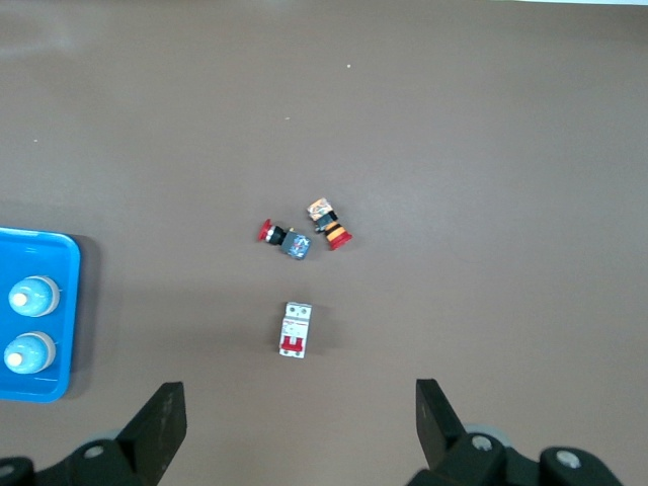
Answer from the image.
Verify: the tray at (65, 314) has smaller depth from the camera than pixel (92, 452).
No.
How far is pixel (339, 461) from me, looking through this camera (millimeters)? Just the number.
626
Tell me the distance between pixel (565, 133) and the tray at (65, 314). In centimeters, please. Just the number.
83.1
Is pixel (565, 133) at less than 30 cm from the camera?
No.
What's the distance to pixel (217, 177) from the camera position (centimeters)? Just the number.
62.2
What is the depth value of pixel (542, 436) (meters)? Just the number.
0.623
